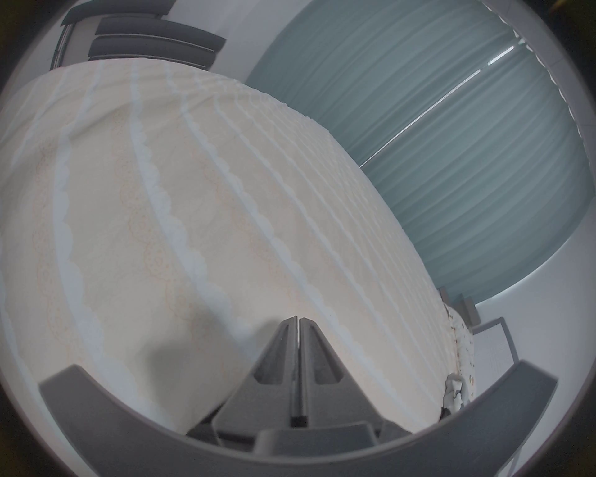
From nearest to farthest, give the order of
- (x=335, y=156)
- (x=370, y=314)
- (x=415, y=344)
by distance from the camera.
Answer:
(x=370, y=314) < (x=415, y=344) < (x=335, y=156)

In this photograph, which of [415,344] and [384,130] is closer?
[415,344]

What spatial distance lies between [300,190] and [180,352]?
242 millimetres

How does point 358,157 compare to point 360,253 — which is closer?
point 360,253

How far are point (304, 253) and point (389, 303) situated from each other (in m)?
0.215

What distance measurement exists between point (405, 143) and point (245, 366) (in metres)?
1.451

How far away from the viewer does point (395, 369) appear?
0.183m

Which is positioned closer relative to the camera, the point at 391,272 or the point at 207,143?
the point at 207,143

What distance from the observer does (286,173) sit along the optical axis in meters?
0.247

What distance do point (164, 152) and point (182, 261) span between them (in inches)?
4.50

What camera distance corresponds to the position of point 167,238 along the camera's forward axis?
93 mm

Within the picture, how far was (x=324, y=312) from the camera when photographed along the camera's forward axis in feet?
0.507

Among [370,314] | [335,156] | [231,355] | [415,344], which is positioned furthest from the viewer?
[335,156]

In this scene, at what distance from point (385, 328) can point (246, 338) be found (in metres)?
0.224

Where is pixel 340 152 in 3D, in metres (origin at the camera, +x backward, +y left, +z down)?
(-0.745, -0.215, -0.439)

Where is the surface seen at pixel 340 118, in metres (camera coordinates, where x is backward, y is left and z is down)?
(-1.123, -0.359, -0.998)

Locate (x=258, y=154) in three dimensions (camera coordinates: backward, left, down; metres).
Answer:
(-0.223, 0.059, -0.127)

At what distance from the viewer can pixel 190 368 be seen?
6.5 cm

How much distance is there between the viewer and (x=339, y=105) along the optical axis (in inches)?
42.65

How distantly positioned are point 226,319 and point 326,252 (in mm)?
146

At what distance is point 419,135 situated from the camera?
2.887ft

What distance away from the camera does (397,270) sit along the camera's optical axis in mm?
393

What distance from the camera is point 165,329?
0.068m
